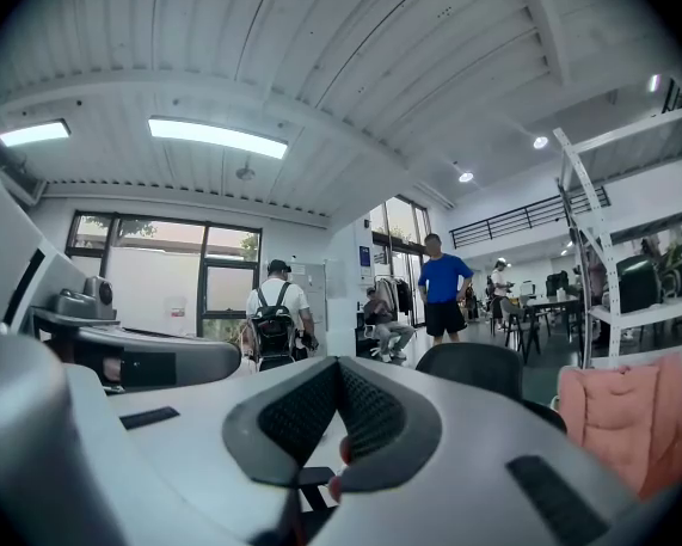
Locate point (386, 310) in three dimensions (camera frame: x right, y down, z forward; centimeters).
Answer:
(76.9, 62.9, 298.3)

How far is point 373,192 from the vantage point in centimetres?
245.2

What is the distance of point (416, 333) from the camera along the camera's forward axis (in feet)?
14.406

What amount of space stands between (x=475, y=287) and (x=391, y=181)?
5170 millimetres

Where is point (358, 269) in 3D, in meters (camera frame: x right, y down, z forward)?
(0.384, -0.077, 3.837)

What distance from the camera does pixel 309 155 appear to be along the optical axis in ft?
6.152

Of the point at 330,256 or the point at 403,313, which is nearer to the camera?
the point at 330,256

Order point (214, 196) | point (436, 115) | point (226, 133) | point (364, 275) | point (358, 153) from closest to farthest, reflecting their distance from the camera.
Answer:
1. point (226, 133)
2. point (436, 115)
3. point (358, 153)
4. point (214, 196)
5. point (364, 275)

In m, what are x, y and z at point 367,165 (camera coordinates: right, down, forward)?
(0.340, -1.367, 2.079)

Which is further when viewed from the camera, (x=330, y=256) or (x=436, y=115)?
(x=330, y=256)

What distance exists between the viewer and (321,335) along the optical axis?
8.745 ft

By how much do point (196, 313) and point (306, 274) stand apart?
189.0 cm

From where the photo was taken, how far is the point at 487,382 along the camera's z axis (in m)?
0.330

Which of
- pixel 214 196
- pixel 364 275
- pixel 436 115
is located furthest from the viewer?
pixel 364 275

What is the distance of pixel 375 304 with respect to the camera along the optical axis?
9.883 feet

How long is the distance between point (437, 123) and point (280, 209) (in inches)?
103.41

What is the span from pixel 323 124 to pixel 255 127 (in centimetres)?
72.2

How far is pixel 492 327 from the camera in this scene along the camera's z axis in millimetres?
3116

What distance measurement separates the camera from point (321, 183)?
2.432 metres

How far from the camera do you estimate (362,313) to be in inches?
128.55

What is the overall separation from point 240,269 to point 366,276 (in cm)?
251.0

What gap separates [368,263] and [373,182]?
1.960 m

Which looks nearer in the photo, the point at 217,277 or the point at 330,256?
the point at 217,277
